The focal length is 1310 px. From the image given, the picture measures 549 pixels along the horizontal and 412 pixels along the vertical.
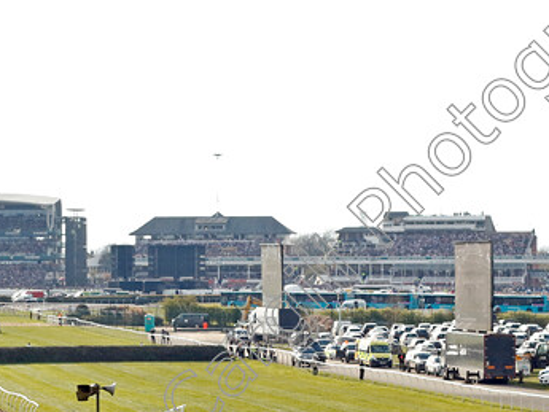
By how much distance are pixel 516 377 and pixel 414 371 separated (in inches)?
290

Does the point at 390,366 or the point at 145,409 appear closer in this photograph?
the point at 145,409

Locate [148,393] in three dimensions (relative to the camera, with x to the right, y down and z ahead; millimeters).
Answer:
(-5632, 8426, 58523)

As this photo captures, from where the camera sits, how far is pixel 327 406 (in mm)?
52614

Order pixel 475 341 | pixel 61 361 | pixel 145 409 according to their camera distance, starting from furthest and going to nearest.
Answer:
1. pixel 61 361
2. pixel 475 341
3. pixel 145 409

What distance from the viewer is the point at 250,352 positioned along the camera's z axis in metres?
75.3

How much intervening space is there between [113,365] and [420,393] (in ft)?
75.6

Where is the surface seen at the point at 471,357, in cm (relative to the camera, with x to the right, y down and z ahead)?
(950, 731, 6398)

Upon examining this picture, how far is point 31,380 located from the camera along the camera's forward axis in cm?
6396

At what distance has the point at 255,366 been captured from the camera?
2876 inches

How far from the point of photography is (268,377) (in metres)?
66.3

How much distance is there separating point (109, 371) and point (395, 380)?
53.1 ft

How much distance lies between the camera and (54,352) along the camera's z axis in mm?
76373

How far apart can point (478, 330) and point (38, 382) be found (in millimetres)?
22448

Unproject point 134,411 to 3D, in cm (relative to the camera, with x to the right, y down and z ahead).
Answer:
(-545, 800, 5078)

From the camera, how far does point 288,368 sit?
73177 millimetres

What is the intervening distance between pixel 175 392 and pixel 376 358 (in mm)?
18726

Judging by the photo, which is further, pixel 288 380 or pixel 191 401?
pixel 288 380

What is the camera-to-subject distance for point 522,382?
6496 centimetres

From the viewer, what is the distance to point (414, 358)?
72.0 m

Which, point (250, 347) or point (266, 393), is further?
point (250, 347)

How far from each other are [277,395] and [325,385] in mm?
5638

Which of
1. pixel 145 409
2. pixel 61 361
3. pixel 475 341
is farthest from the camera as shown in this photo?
pixel 61 361
